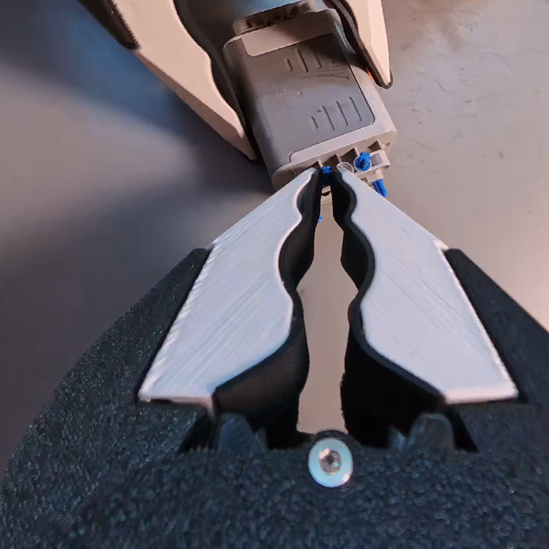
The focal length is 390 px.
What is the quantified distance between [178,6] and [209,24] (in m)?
0.075

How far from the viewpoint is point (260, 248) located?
0.098 meters

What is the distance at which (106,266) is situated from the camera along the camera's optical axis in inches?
7.25

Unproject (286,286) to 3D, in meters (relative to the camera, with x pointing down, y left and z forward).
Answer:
(0.002, -0.004, 0.093)

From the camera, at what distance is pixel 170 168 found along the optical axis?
0.610 ft

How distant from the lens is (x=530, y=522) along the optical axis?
4.8 cm

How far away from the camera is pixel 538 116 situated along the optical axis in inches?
6.63

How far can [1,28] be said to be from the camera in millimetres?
202

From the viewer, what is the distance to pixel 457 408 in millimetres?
63

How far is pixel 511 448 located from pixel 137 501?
51 millimetres

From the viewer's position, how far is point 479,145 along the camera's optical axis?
0.560 feet

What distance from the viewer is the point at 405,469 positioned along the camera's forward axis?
0.177ft

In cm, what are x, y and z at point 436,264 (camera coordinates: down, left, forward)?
(-0.3, -3.9, 8.7)

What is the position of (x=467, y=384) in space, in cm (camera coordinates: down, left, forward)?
(1.8, -3.3, 6.5)
